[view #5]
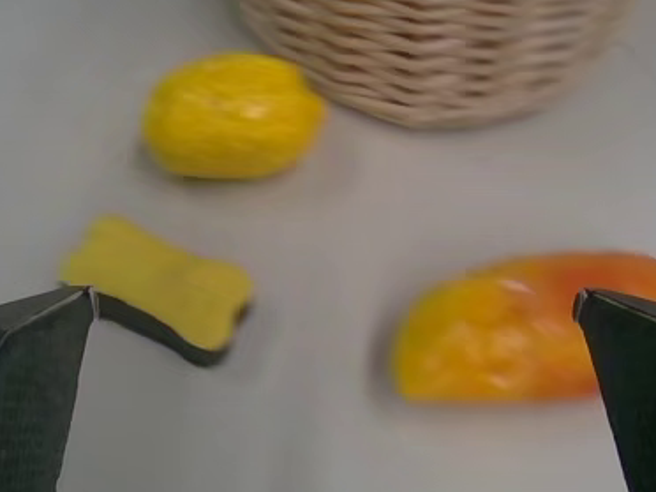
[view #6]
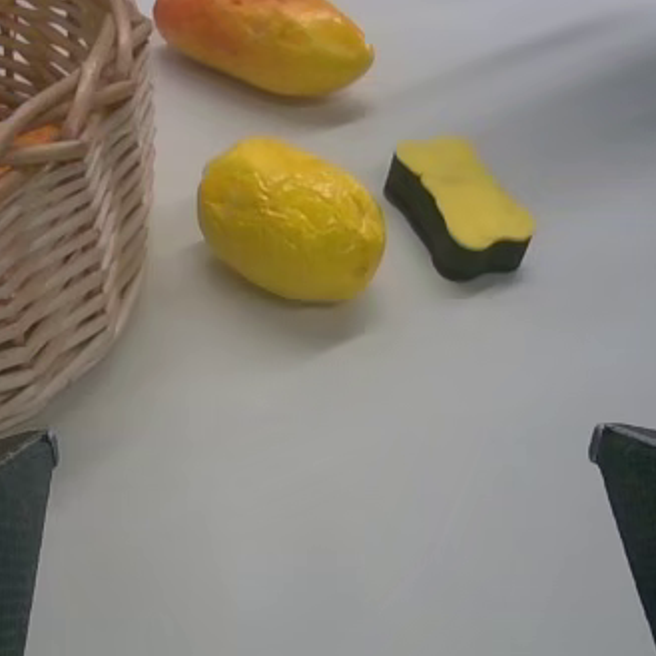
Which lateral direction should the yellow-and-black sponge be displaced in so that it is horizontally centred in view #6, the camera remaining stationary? left
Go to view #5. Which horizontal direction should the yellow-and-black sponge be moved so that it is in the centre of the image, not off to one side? right
